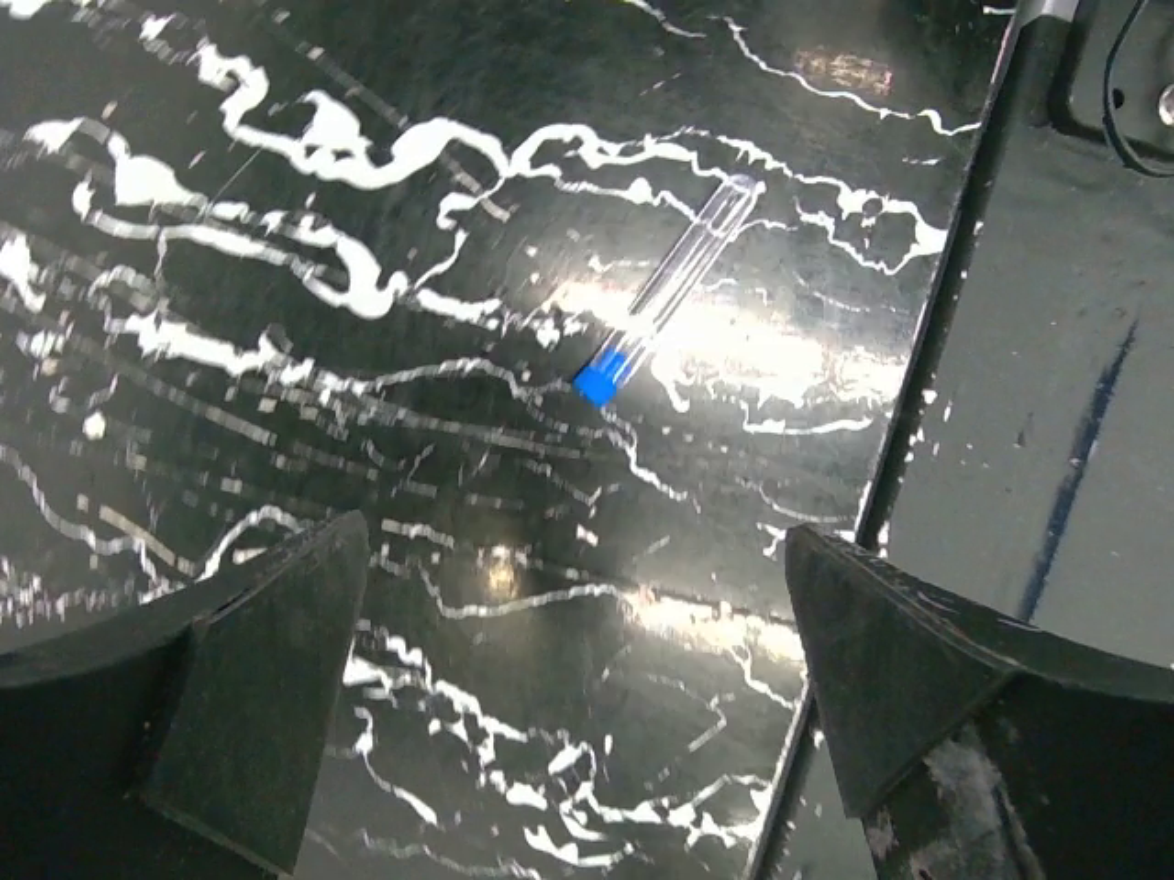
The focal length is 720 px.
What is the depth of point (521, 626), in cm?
24.8
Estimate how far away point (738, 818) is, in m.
0.262
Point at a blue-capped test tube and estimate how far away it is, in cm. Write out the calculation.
Location: (626, 349)
Opposite edges: (587, 399), (751, 178)
Span in the image = sqrt((751 - 587)^2 + (399 - 178)^2) = 275 px
Physical span ≈ 8.9 cm
Distance from the camera = focal length * physical span / span in the image = 720 * 8.9 / 275 = 23.3 cm
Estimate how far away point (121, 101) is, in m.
0.219
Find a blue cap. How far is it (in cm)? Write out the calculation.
Location: (600, 376)
Opposite edges: (584, 396), (624, 356)
Span in the image = sqrt((624 - 584)^2 + (396 - 356)^2) = 57 px
Physical span ≈ 1.9 cm
Distance from the camera = focal length * physical span / span in the image = 720 * 1.9 / 57 = 24.0 cm
